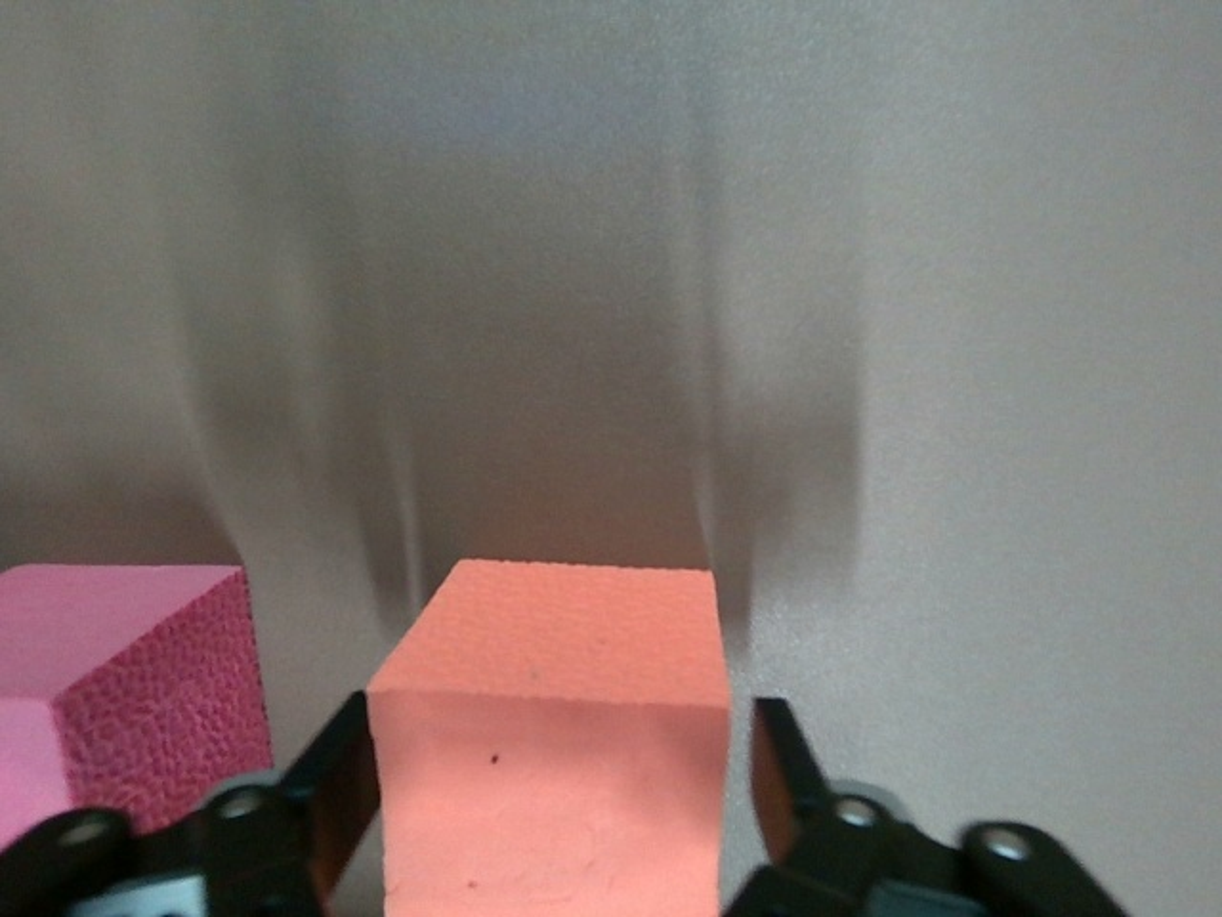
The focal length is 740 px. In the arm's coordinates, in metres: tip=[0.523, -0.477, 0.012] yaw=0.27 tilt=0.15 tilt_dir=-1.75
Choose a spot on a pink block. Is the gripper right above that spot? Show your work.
Pink block: at (128, 663)
Where the gripper would land: (570, 746)
Offset right in the image ≈ -0.082 m
Offset up in the image ≈ 0.030 m
Image right, in the arm's axes = (cos(yaw), sin(yaw)) = (cos(0.27), sin(0.27)) = (0.964, 0.267)
Image up, in the arm's axes = (-sin(yaw), cos(yaw)) = (-0.267, 0.964)
Move = offset right · image right + offset up · image up = -0.082 · (0.964, 0.267) + 0.030 · (-0.267, 0.964) = (-0.087, 0.007) m
Target = tip + move = (0.523, -0.477) + (-0.087, 0.007) = (0.436, -0.470) m
Length of the move = √((-0.087)² + 0.007²) = 0.087 m
Lined up (within 0.02 m)? 0.087 ≥ 0.02, so no
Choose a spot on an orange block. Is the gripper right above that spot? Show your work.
Orange block: at (548, 707)
Where the gripper would land: (570, 746)
Offset right in the image ≈ 0.003 m
Offset up in the image ≈ 0.034 m
Image right, in the arm's axes = (cos(yaw), sin(yaw)) = (cos(0.27), sin(0.27)) = (0.964, 0.267)
Image up, in the arm's axes = (-sin(yaw), cos(yaw)) = (-0.267, 0.964)
Move = offset right · image right + offset up · image up = 0.003 · (0.964, 0.267) + 0.034 · (-0.267, 0.964) = (-0.006, 0.034) m
Target = tip + move = (0.523, -0.477) + (-0.006, 0.034) = (0.517, -0.443) m
Length of the move = √((-0.006)² + 0.034²) = 0.035 m
Lined up (within 0.02 m)? 0.035 ≥ 0.02, so no
